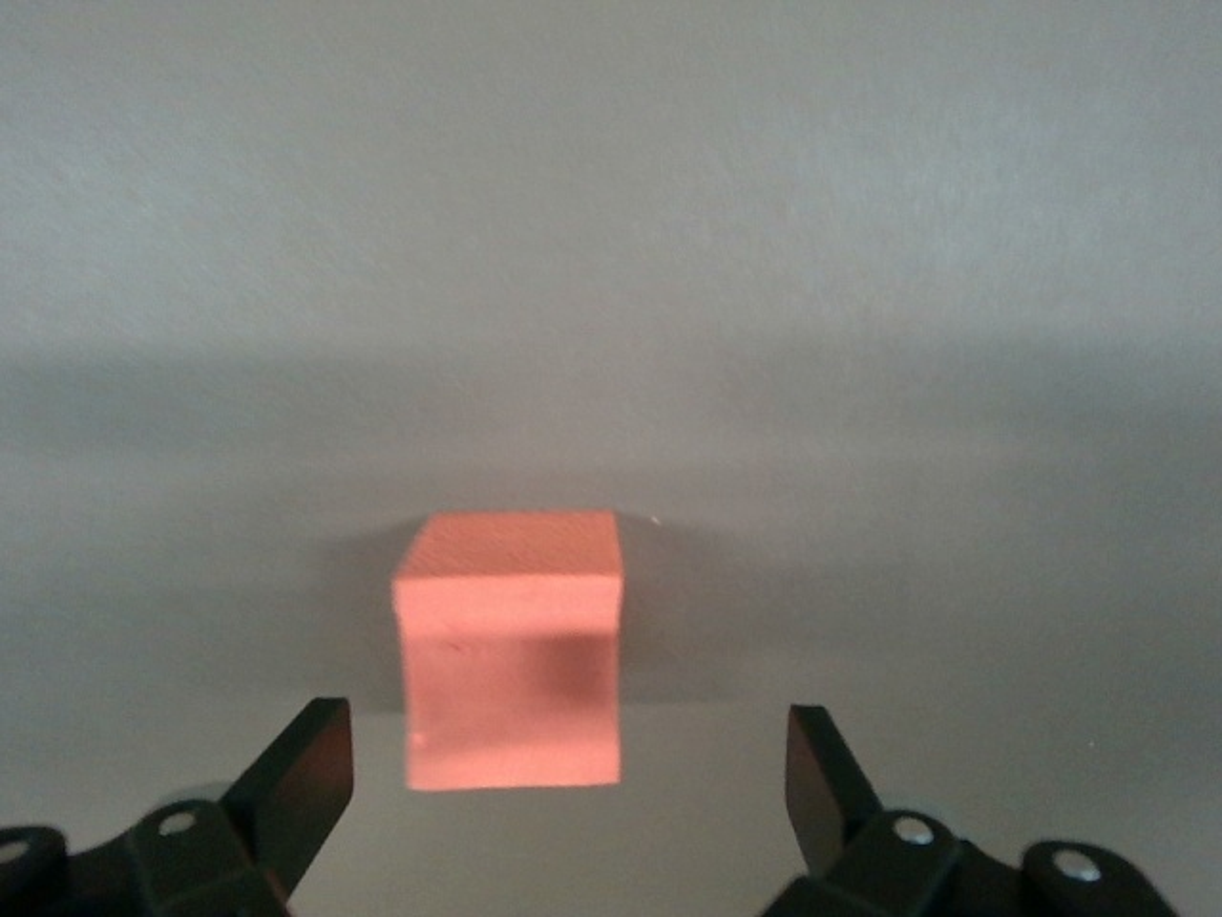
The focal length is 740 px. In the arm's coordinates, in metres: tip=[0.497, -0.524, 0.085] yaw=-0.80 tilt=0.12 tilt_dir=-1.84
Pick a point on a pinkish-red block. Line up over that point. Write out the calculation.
Pinkish-red block: pixel (506, 597)
Spot straight below the gripper: (570, 692)
Error right in the image ~ -0.015 m
Error up in the image ~ 0.025 m
Image right, in the arm's axes = (cos(yaw), sin(yaw)) = (cos(-0.80), sin(-0.80)) = (0.697, -0.717)
Image up, in the arm's axes = (-sin(yaw), cos(yaw)) = (0.717, 0.697)
Move = error right * image right + error up * image up = -0.015 * (0.697, -0.717) + 0.025 * (0.717, 0.697) = (0.007, 0.028) m
Target = tip + move = (0.497, -0.524) + (0.007, 0.028) = (0.504, -0.496) m
Distance to move = sqrt(0.007**2 + 0.028**2) = 0.029 m
Lined up before moving (within 0.02 m)? 0.029 >= 0.02, so no
